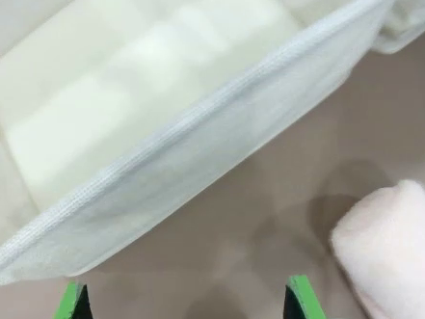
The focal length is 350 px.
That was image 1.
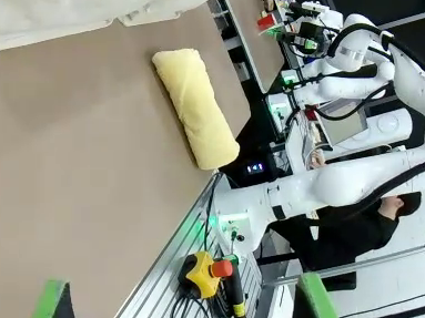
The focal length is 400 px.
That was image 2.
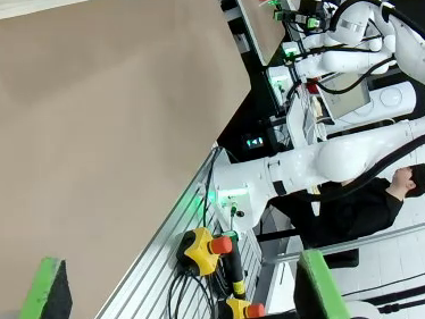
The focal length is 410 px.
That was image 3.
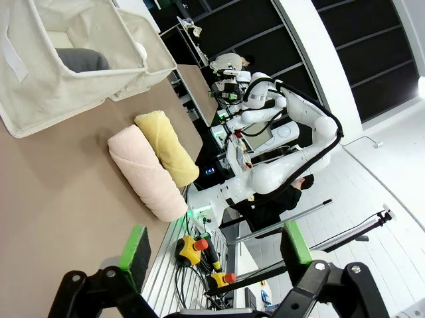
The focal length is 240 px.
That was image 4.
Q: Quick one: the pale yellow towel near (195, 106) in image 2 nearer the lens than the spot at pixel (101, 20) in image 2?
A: no
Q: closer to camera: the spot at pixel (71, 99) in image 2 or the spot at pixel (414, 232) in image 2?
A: the spot at pixel (71, 99) in image 2
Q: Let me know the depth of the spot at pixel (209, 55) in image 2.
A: approx. 98 centimetres
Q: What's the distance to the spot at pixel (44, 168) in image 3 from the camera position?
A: approx. 38 centimetres
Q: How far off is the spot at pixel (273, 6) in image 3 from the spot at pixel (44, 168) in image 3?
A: approx. 261 centimetres
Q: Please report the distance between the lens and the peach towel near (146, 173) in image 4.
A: approx. 45 centimetres
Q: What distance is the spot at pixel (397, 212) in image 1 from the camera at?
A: approx. 18 centimetres
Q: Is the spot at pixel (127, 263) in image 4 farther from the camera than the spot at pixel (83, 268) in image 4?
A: no
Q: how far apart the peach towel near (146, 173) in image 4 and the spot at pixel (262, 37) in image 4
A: approx. 449 centimetres
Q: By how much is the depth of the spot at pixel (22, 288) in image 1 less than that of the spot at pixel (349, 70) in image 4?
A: 361 centimetres
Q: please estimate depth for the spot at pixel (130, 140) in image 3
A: approx. 53 centimetres
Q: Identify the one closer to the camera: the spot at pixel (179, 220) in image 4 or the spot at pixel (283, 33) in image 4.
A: the spot at pixel (179, 220) in image 4
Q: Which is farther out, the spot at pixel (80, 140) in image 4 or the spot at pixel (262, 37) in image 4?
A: the spot at pixel (262, 37) in image 4
